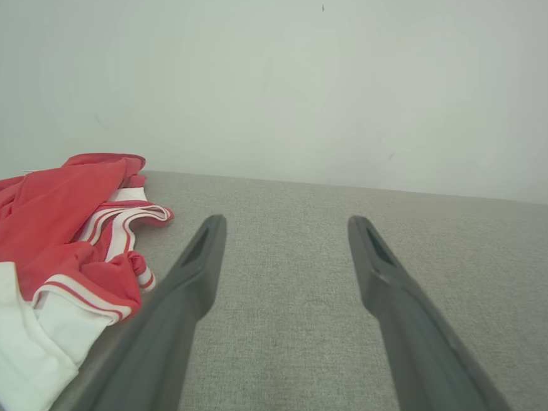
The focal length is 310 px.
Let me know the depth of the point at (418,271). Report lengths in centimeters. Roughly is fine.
Somewhere near 29 centimeters.
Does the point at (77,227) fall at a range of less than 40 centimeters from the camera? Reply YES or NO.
YES
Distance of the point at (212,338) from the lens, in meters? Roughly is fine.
Depth: 0.21 meters.
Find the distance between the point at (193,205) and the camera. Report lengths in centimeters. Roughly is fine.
I'd estimate 37 centimeters.
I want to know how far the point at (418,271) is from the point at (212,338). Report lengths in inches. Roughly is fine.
approx 8 inches
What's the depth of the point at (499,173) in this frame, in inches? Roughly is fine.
26 inches from the camera.
